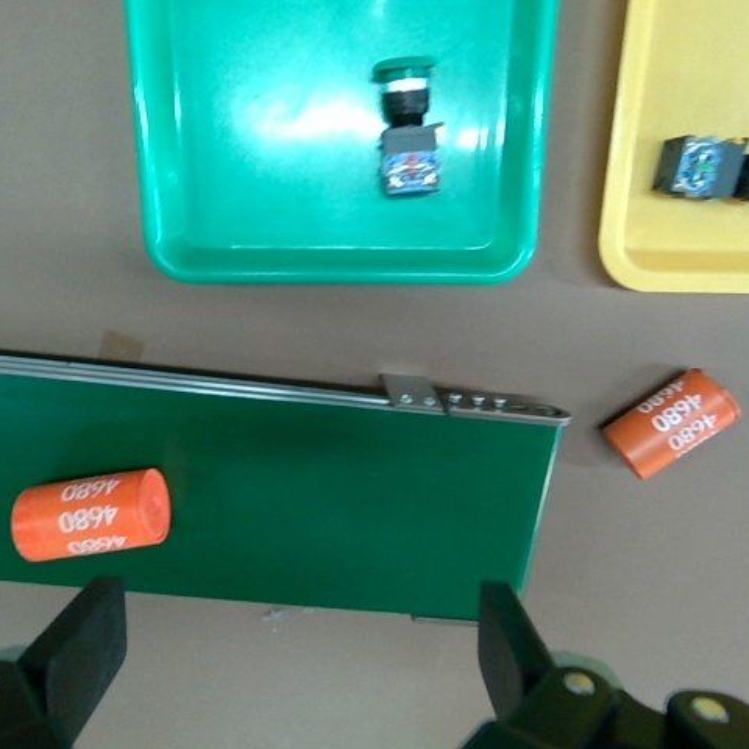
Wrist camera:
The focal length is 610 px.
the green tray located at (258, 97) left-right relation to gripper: Left
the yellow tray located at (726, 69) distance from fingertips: 16.6 inches
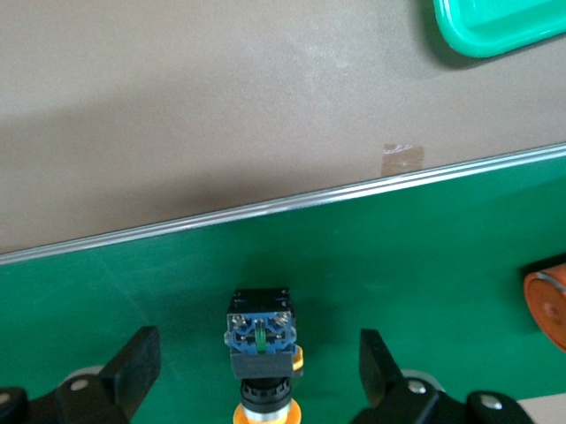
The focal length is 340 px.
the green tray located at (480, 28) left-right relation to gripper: Right
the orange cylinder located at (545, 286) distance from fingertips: 5.8 inches
